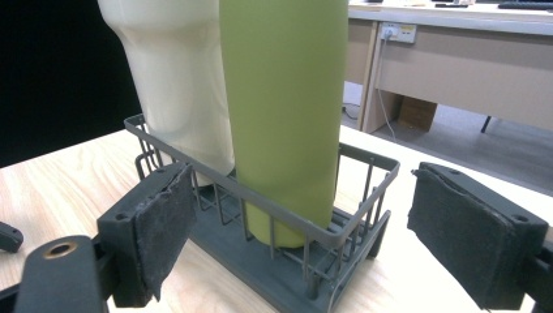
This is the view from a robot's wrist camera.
Q1. Camera-to-green bottle at column 283, row 111 range?
A1. 0.146 metres.

Q2. Camera-to-desk at column 457, row 59 range?
A2. 1.354 metres.

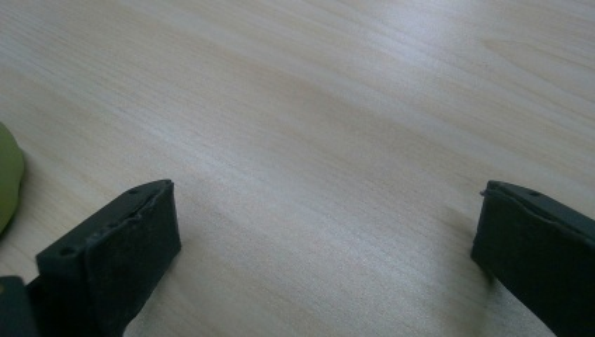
Q3. Camera-to-wooden table at column 336, row 127 range?
A3. 0.120 metres.

Q4. Camera-to-pixel column 480, row 27 range?
A4. 0.146 metres.

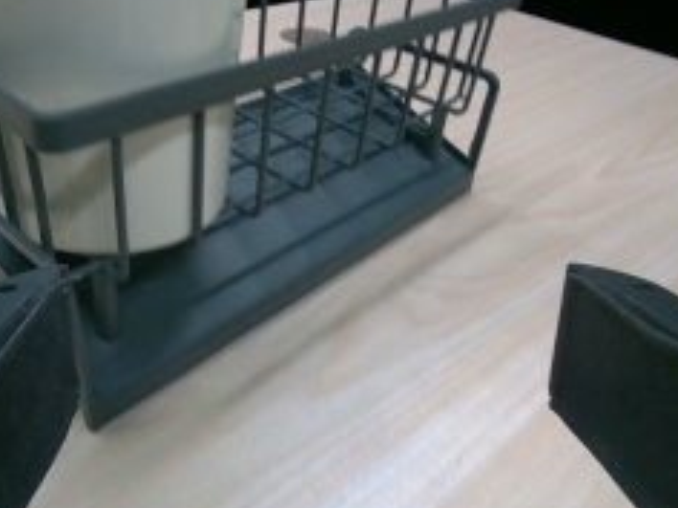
Q5. Camera-to-pixel column 162, row 386 range?
A5. 0.201 metres.

Q6. Camera-to-pixel column 524, row 388 range?
A6. 0.230 metres.

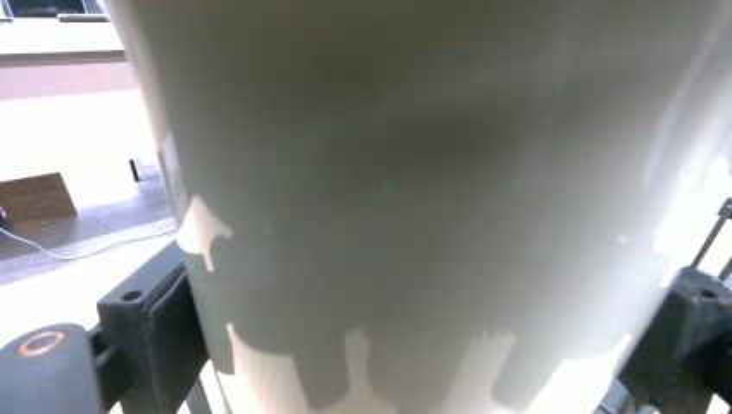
Q7. Camera-to-pixel column 119, row 187 range?
A7. 1.893 metres.

Q8. Camera-to-pixel column 104, row 100 range?
A8. 1.239 metres.

